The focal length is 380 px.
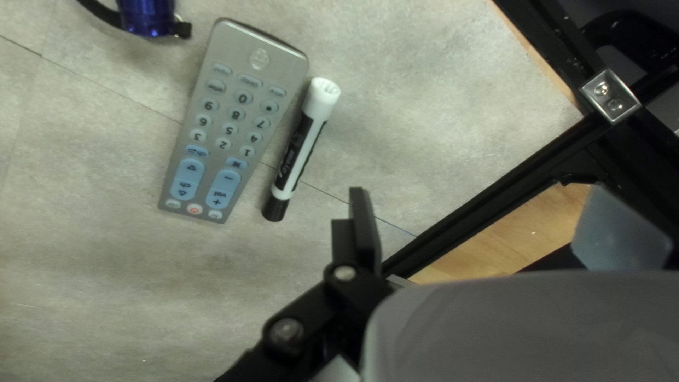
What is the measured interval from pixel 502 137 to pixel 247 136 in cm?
17.9

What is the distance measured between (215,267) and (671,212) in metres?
0.346

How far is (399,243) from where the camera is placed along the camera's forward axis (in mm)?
356

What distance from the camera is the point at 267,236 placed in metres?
0.333

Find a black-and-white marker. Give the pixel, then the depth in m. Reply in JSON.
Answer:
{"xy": [300, 150], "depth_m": 0.243}

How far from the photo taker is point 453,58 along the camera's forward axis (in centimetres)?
22.5

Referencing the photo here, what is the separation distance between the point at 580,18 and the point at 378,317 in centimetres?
22.5

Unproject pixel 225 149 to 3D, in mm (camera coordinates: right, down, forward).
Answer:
(-67, -27, 229)

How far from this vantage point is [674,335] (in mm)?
68

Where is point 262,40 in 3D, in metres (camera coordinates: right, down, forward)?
(-0.035, -0.072, 0.179)

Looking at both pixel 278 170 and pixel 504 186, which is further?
pixel 504 186

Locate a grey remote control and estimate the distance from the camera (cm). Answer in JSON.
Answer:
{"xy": [233, 120], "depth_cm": 21.3}

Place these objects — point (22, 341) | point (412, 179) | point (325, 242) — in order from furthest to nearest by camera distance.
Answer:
point (22, 341) > point (325, 242) > point (412, 179)

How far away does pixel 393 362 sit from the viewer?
0.068 meters

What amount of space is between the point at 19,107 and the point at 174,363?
0.398 m

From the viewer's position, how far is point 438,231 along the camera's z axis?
1.095 ft

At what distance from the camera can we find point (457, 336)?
70mm

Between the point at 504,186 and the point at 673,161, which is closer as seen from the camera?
the point at 673,161

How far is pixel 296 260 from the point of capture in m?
0.364
